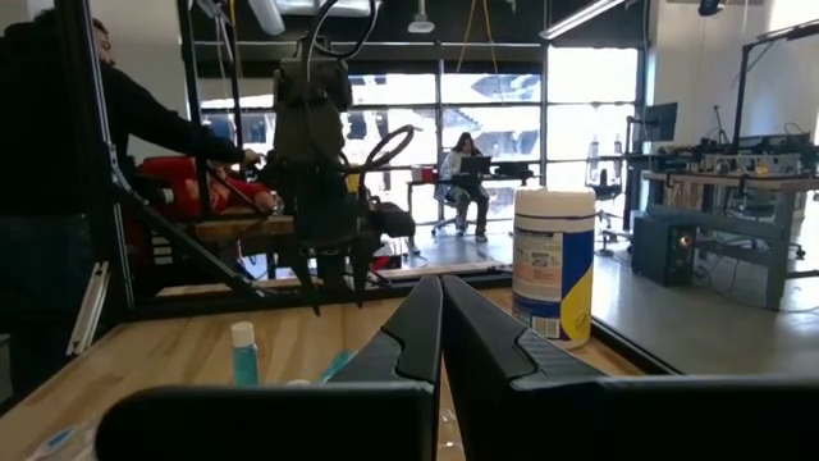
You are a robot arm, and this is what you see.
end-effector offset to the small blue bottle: 18.3 cm to the left; 23.1 cm down; 27.1 cm forward.
